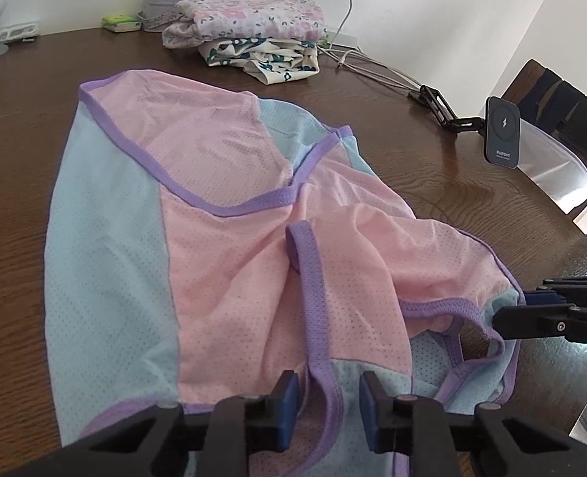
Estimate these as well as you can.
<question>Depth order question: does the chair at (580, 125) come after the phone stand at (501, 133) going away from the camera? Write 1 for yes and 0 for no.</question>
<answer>1</answer>
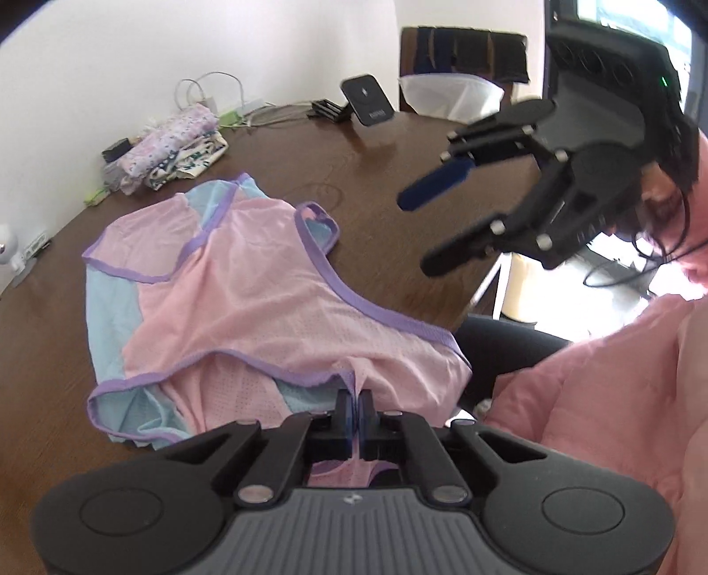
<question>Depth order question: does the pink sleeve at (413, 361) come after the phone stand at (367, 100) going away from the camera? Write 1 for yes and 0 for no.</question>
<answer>0</answer>
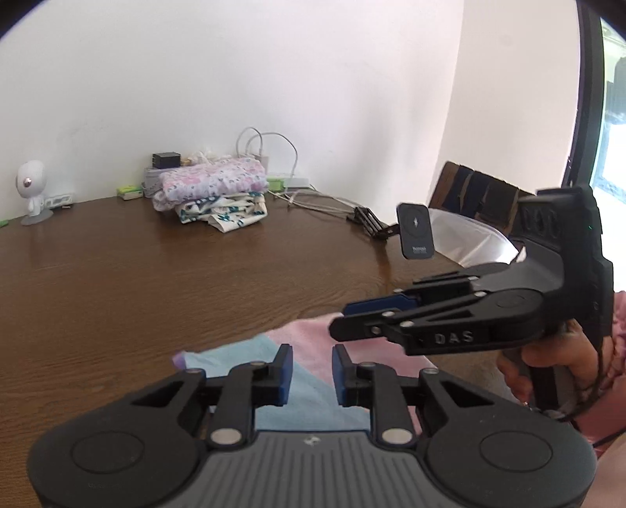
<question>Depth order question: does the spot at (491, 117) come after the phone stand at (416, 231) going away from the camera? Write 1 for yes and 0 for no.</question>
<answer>1</answer>
